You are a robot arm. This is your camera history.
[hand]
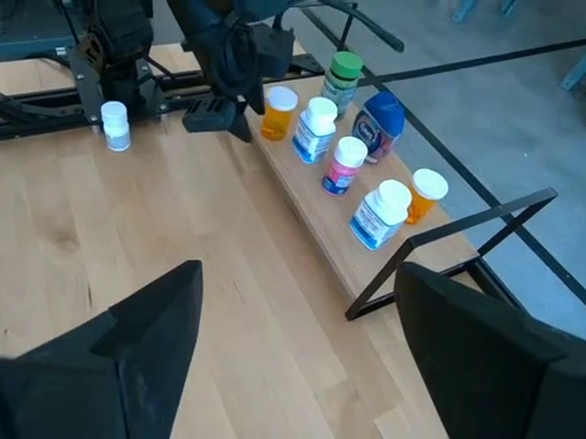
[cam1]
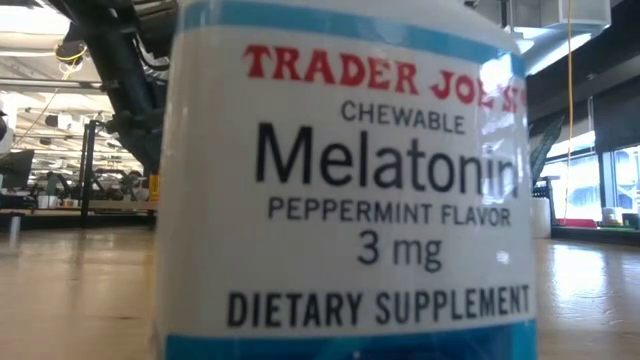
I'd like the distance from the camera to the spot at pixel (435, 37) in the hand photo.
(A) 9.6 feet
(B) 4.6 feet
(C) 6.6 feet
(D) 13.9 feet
(A) 9.6 feet

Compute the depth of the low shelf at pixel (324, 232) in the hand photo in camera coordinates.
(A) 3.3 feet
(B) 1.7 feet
(B) 1.7 feet

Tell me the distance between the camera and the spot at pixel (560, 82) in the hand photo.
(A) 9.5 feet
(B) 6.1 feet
(A) 9.5 feet

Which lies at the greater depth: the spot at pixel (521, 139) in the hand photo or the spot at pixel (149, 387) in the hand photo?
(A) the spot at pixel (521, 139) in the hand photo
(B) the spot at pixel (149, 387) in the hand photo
(A) the spot at pixel (521, 139) in the hand photo

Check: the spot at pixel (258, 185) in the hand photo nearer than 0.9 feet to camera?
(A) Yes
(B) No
(B) No

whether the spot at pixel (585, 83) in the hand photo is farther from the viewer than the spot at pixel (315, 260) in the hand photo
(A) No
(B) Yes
(B) Yes

